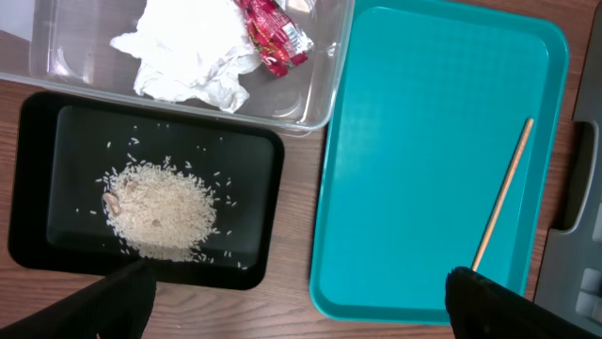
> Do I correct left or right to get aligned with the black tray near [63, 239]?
From what I can see, left.
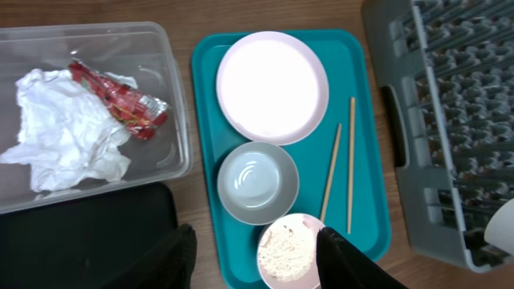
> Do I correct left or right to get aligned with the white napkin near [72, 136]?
From what I can see, left.
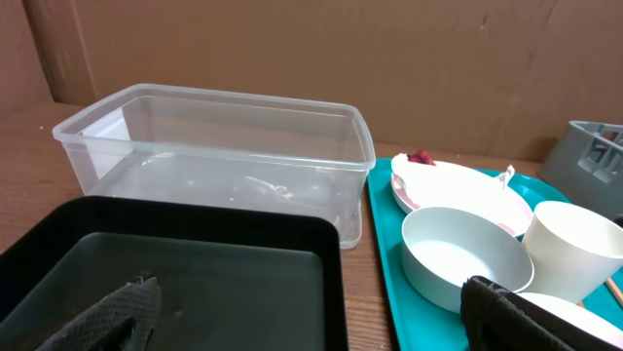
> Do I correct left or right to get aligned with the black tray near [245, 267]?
From what I can see, left.
